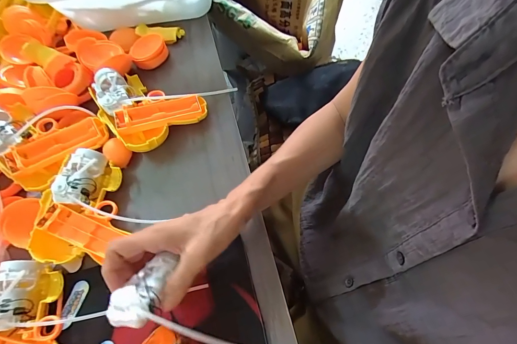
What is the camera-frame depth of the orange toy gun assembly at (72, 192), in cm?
34.4
